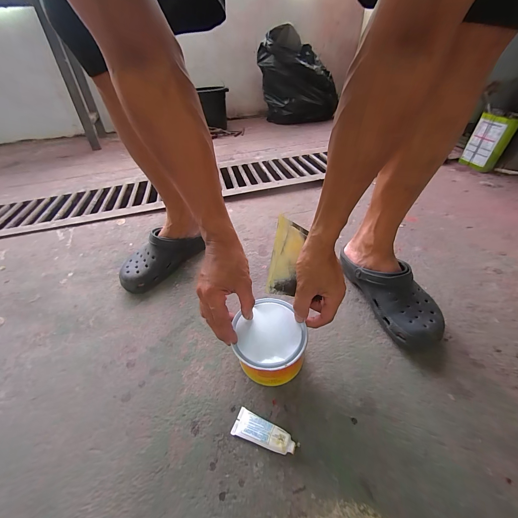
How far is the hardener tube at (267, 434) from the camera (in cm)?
37.7
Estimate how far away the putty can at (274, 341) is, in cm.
43.1
